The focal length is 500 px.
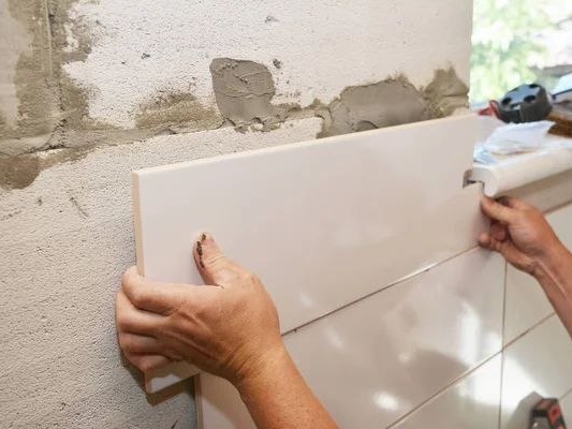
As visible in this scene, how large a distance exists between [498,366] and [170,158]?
34.4 inches

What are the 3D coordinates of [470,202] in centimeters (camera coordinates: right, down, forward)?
(34, -2, 92)

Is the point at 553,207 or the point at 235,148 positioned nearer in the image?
the point at 235,148

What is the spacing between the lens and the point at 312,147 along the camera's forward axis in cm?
66

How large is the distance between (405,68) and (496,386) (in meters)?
0.73

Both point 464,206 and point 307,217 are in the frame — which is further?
point 464,206

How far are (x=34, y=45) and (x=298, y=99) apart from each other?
0.34 meters

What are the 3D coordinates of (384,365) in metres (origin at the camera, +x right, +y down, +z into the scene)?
(0.17, 0.25, 0.83)

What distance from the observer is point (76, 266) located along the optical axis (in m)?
0.54

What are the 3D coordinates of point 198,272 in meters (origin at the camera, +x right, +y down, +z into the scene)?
(-0.10, 0.07, 0.58)

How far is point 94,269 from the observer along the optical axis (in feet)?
1.82

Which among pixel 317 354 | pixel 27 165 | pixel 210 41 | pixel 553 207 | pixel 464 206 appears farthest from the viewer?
pixel 553 207

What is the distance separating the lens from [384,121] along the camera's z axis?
82cm

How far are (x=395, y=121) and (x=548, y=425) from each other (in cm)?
84

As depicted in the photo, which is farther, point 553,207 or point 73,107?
point 553,207

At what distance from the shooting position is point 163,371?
1.95 ft

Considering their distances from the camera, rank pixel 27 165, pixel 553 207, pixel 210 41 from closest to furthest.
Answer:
pixel 27 165
pixel 210 41
pixel 553 207

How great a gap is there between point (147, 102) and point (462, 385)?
0.82 metres

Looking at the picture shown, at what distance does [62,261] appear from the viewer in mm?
529

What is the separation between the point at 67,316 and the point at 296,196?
0.30 metres

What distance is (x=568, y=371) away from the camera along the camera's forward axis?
1290 millimetres

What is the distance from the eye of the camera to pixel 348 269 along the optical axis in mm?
739

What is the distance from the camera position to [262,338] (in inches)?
22.1
